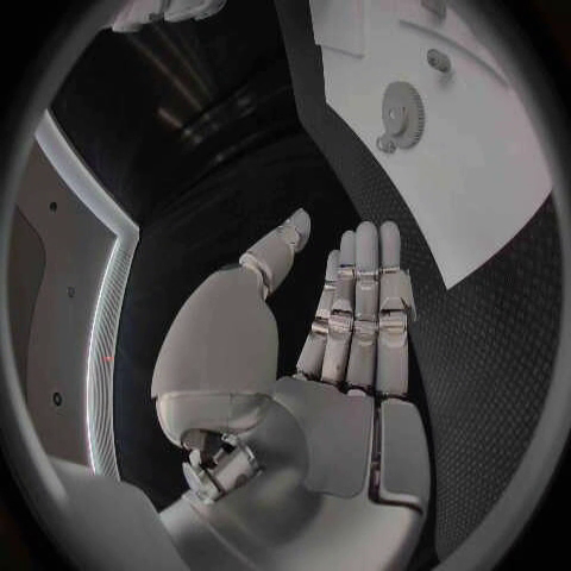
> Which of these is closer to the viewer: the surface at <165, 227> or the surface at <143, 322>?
The surface at <143, 322>
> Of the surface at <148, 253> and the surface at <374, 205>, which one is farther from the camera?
The surface at <148, 253>
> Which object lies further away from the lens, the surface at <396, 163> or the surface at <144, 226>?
The surface at <144, 226>
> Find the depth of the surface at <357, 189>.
26 centimeters
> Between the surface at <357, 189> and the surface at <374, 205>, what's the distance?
5 centimeters
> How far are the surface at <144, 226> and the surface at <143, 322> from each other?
86 centimeters
